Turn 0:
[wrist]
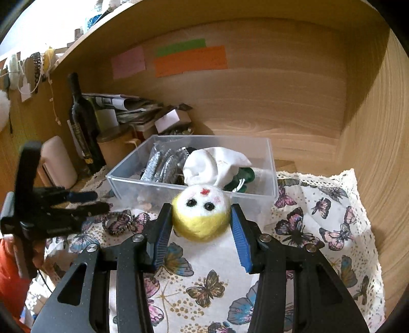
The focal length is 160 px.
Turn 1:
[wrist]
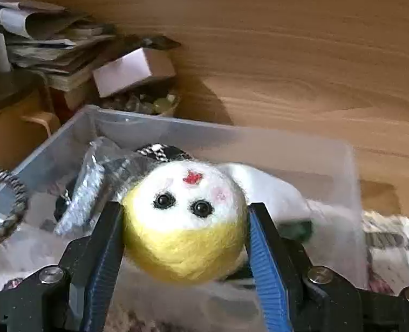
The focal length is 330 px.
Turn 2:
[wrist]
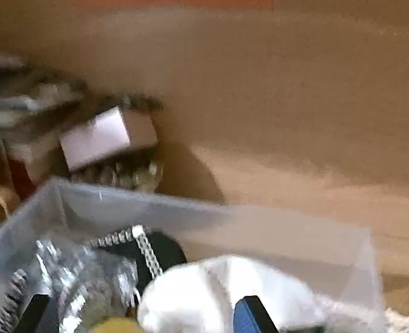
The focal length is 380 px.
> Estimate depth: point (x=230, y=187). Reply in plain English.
Point (x=230, y=187) sits 40.0 centimetres from the camera.
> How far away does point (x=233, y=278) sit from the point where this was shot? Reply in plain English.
The camera sees point (x=233, y=278) at a depth of 20.2 centimetres.
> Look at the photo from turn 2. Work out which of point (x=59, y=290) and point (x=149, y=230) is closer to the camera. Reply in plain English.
Comparing point (x=59, y=290) and point (x=149, y=230), the smaller distance from the camera belongs to point (x=59, y=290).
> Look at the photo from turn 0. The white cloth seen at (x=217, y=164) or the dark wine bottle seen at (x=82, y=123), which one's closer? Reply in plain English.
Measured from the camera, the closer of the dark wine bottle seen at (x=82, y=123) and the white cloth seen at (x=217, y=164) is the white cloth.
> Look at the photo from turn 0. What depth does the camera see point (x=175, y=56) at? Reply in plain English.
From where the picture was taken, point (x=175, y=56) is about 33.7 centimetres away.
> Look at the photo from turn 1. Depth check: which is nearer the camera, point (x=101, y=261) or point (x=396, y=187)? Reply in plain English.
Looking at point (x=101, y=261) and point (x=396, y=187), what sits nearer the lens is point (x=101, y=261).
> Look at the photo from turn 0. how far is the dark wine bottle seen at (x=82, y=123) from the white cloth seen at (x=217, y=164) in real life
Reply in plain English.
The real-world distance between the white cloth seen at (x=217, y=164) and the dark wine bottle seen at (x=82, y=123) is approximately 32.8 centimetres.
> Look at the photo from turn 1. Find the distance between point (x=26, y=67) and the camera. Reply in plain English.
Point (x=26, y=67) is at a depth of 31.9 centimetres.
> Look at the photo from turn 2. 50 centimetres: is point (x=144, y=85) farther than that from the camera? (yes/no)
No
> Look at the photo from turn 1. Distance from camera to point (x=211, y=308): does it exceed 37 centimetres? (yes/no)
No
